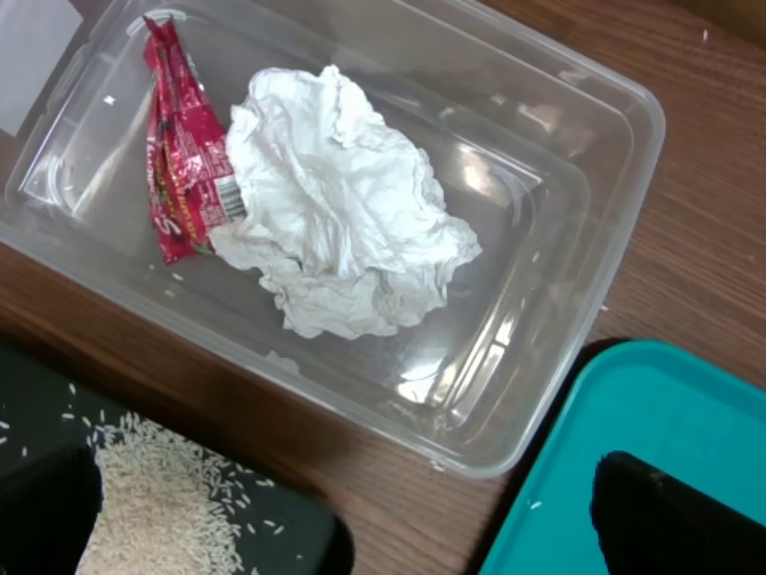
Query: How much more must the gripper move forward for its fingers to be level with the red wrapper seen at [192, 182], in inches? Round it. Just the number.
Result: 9
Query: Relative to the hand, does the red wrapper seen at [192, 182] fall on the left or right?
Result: left
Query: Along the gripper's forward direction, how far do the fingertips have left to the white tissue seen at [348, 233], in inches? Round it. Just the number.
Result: 8
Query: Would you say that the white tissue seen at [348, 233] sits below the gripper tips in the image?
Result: no
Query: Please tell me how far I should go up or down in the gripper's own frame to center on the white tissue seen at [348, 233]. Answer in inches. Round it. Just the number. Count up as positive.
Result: -1
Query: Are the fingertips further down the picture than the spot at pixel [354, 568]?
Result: no
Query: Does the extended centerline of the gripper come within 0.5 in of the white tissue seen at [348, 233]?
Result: no
